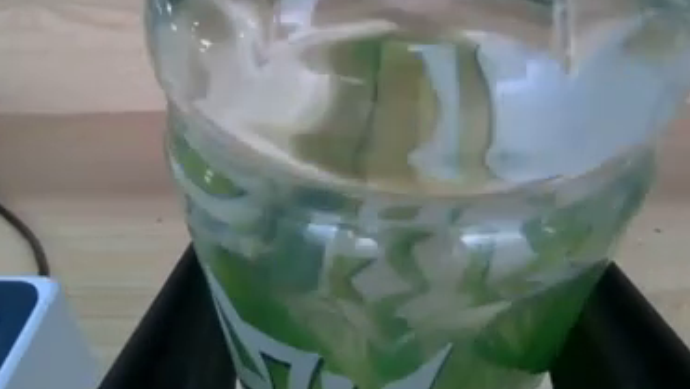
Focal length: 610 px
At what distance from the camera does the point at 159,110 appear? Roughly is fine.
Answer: 50 cm.
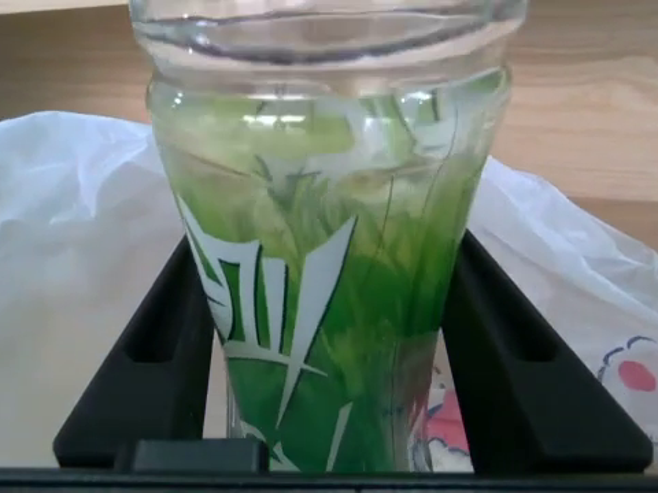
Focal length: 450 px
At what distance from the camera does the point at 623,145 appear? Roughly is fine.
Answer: 34 cm.
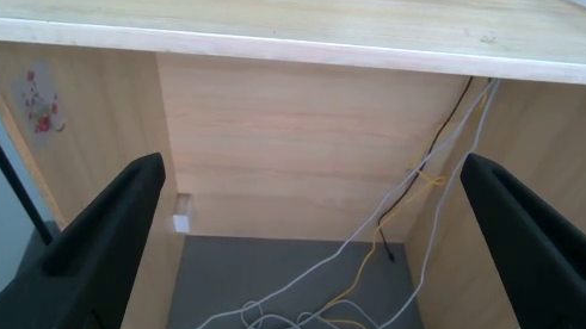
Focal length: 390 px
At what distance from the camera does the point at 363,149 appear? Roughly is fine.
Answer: 109 cm.
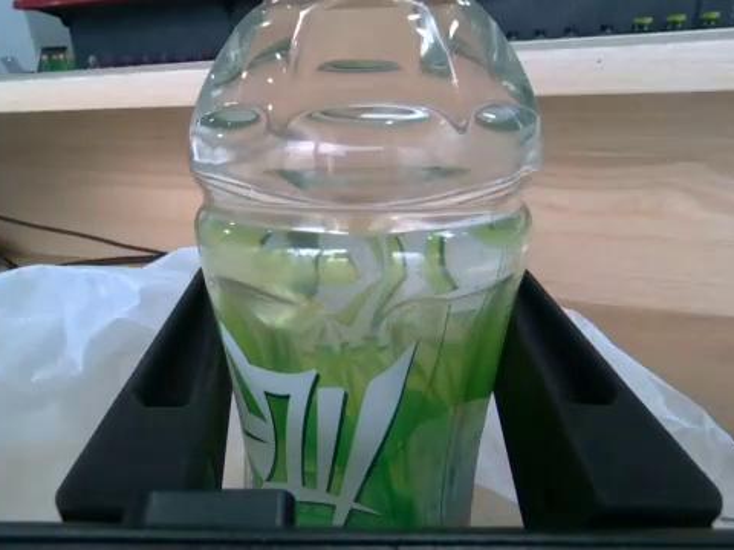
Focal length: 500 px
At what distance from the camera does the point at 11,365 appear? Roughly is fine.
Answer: 11 cm.
